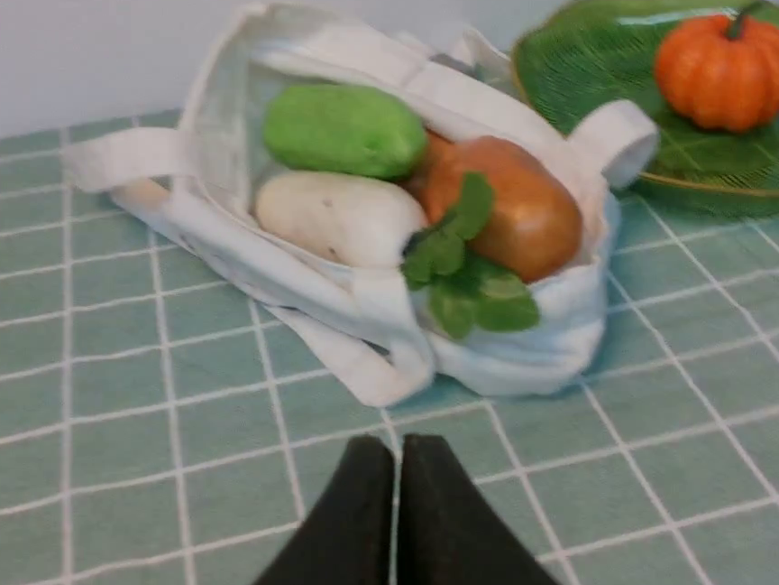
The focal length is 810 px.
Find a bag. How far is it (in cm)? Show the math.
Pixel: (350, 308)
Endpoints: (183, 110), (606, 302)
Size in pixels = √((606 − 183)² + (302 − 110)²) = 465 px
Real size ≈ 22.7 cm
Depth = focal length × real size / size in pixels = 810 × 22.7 / 465 = 39.5 cm
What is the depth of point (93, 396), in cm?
39.1
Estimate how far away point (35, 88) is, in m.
0.548
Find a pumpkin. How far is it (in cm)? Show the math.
Pixel: (726, 69)
Endpoints: (706, 16), (751, 128)
Size in pixels = √((751 − 706)² + (128 − 16)²) = 121 px
Real size ≈ 8.1 cm
Depth = focal length × real size / size in pixels = 810 × 8.1 / 121 = 54.2 cm
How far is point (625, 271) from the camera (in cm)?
44.3
